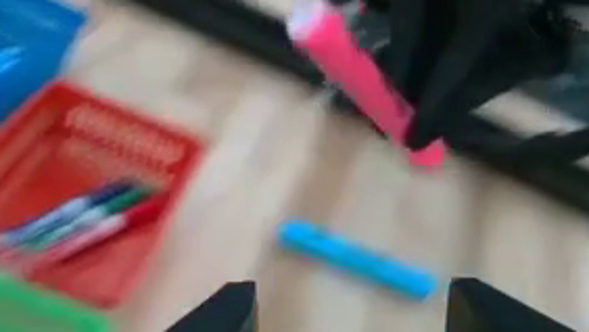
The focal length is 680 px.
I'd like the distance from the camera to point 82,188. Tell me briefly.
Around 460 mm.
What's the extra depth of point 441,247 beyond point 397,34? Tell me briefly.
My estimate is 214 mm.
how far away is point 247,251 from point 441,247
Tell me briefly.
It comes to 171 mm.
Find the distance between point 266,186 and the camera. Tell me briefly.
Estimated at 533 mm.
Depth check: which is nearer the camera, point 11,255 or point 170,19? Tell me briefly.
Point 11,255 is closest.
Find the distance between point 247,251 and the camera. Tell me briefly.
Depth: 472 mm.
